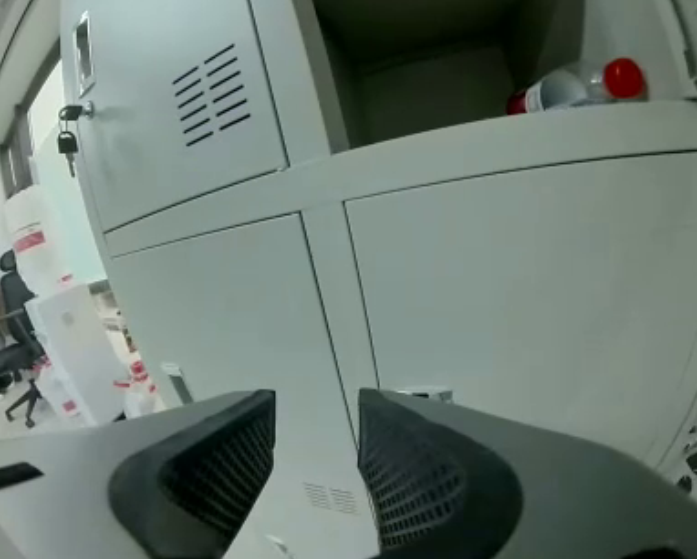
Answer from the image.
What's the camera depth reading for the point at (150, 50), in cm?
Roughly 15.5 cm.
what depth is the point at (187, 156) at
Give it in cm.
Roughly 18.5 cm.
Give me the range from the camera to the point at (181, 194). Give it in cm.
Roughly 19.9 cm.
